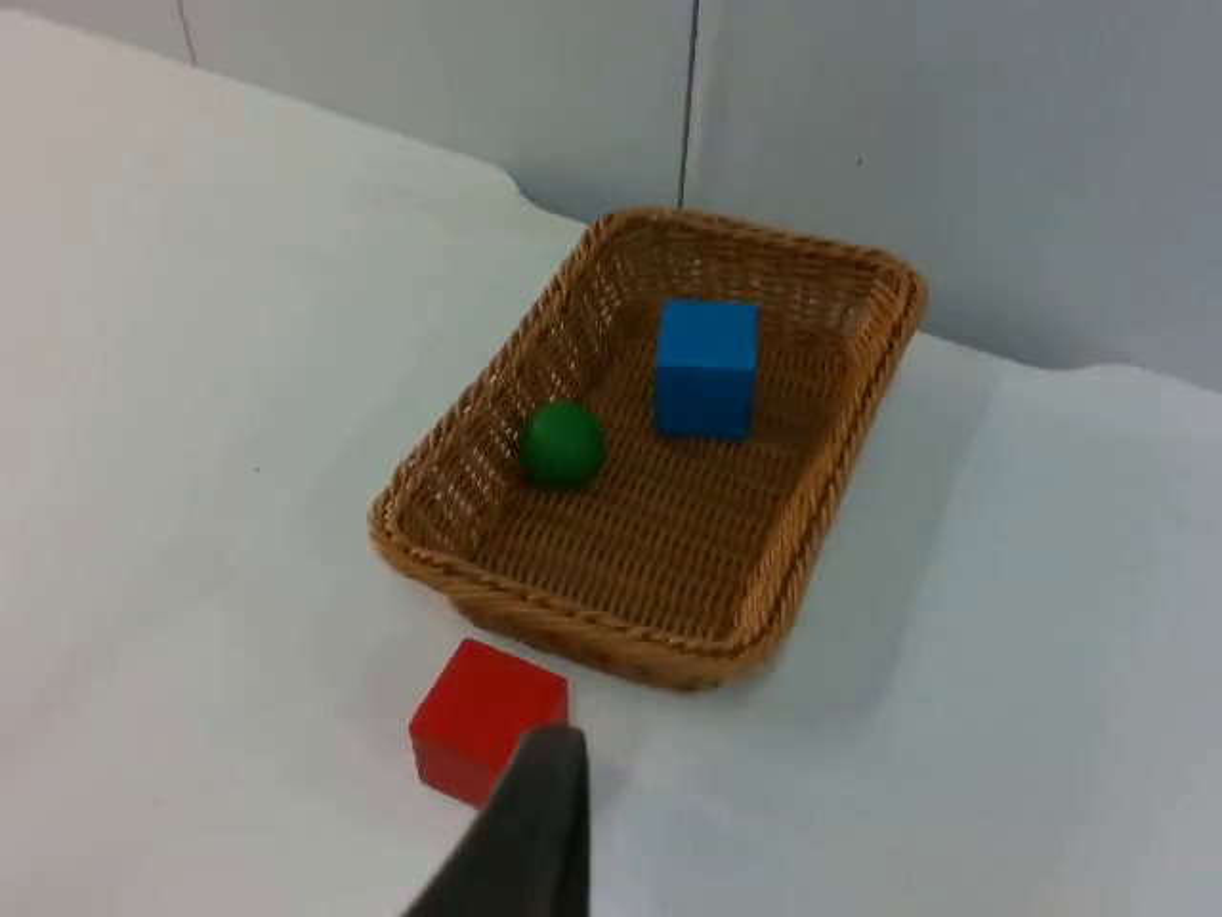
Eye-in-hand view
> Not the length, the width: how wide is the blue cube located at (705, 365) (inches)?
Somewhere near 1.9in.
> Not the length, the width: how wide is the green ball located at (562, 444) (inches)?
Somewhere near 1.7in.
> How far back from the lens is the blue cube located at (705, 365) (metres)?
Estimated at 0.574m.
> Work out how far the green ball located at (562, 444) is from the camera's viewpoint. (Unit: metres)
About 0.569m.
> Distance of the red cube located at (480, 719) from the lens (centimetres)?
Somewhere near 46.3cm.
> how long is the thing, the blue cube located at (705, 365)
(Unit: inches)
Looks like 2.8in.
